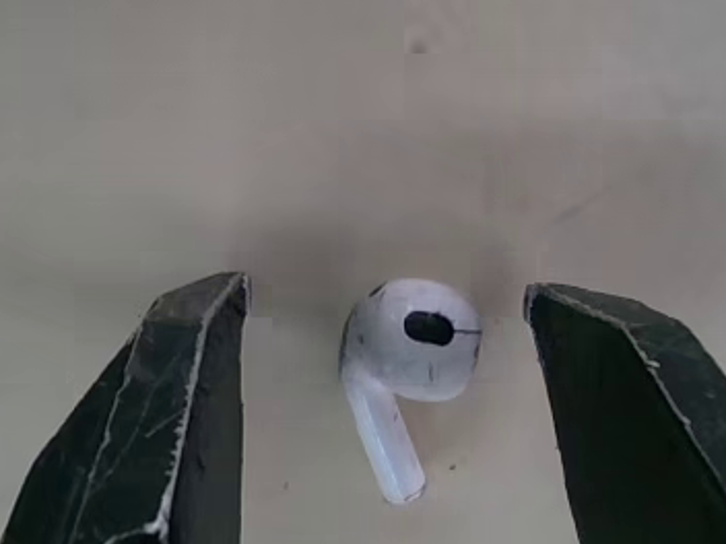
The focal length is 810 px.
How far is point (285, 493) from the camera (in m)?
0.104
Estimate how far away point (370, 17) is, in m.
0.095
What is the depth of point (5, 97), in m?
0.096
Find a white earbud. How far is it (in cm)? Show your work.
Location: (413, 332)
Opposite edges: (367, 449), (436, 282)
Apparent size = sqrt((436 - 367)^2 + (449 - 282)^2) = 181 px
True size: about 2.3 cm
Distance from the camera = focal length * true size / apparent size = 810 * 2.3 / 181 = 10.3 cm
